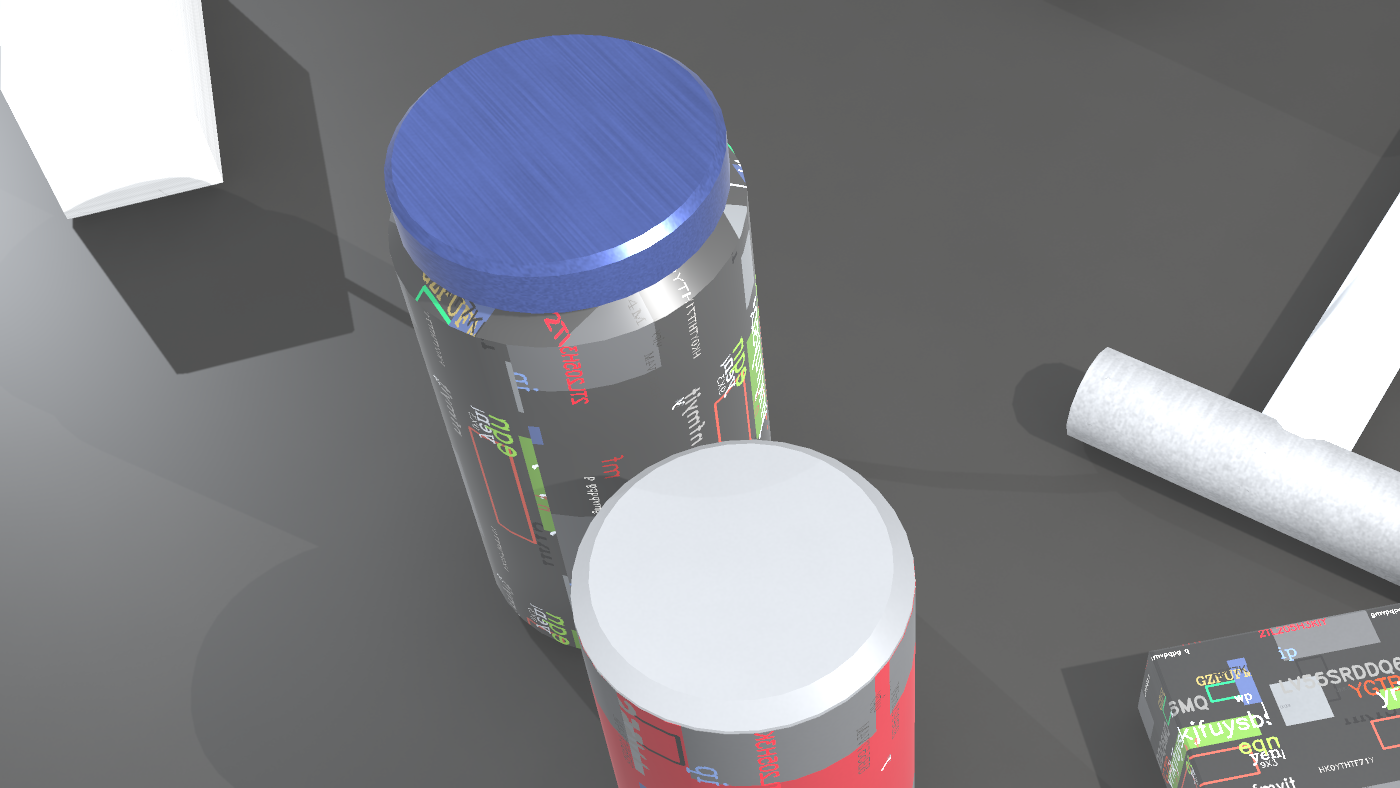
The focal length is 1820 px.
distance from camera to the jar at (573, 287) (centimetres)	36.5
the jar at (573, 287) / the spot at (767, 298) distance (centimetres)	19.1
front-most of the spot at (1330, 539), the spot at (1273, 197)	spot at (1330, 539)
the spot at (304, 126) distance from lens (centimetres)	61.7
